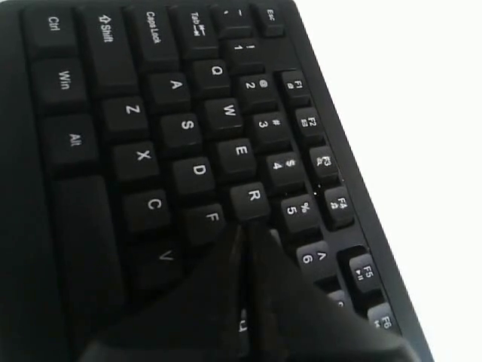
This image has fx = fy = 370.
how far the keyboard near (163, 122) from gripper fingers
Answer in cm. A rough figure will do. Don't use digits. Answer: Six centimetres
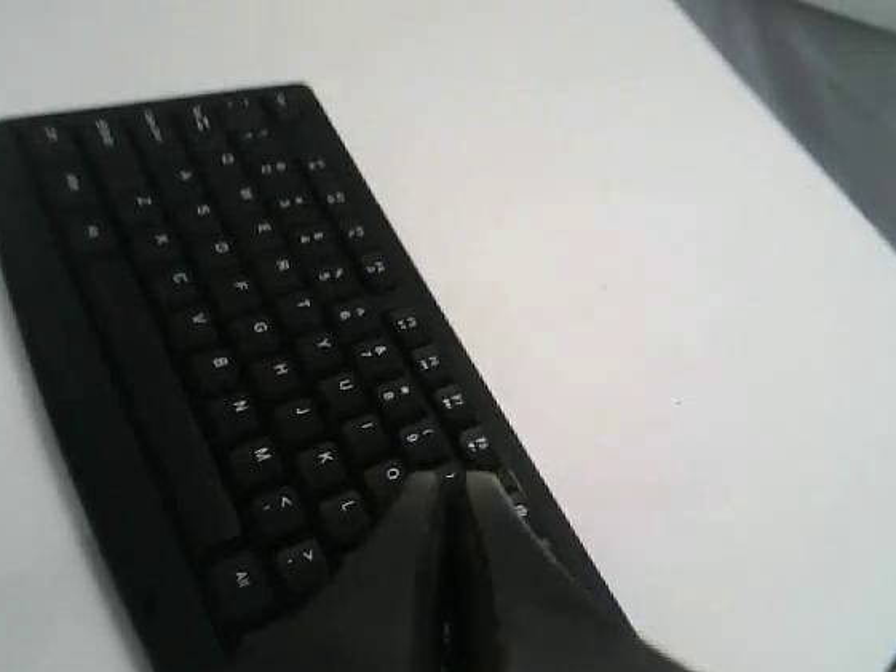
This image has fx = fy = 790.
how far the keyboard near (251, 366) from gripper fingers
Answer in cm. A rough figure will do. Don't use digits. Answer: Eighteen centimetres
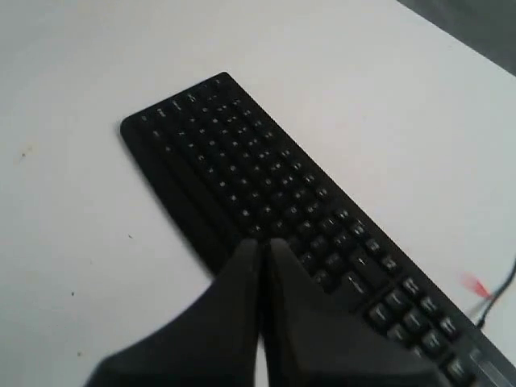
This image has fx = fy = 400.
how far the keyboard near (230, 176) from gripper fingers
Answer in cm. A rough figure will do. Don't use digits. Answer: Twenty-seven centimetres
